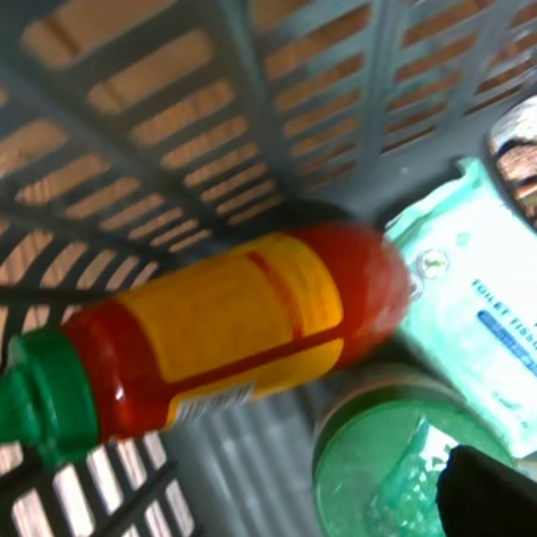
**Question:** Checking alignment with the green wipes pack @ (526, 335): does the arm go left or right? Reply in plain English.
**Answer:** That's right.

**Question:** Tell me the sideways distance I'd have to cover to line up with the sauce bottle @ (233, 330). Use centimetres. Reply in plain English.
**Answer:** I'd say 1 cm right.

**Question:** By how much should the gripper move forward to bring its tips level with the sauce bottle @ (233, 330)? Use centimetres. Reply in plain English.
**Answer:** About 7 cm along the axis.

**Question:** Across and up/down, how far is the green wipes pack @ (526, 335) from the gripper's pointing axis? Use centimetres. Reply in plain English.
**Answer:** Go 13 cm right and 4 cm down.

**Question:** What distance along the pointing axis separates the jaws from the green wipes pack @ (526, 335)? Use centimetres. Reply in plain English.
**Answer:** Roughly 11 cm ahead of the tips.

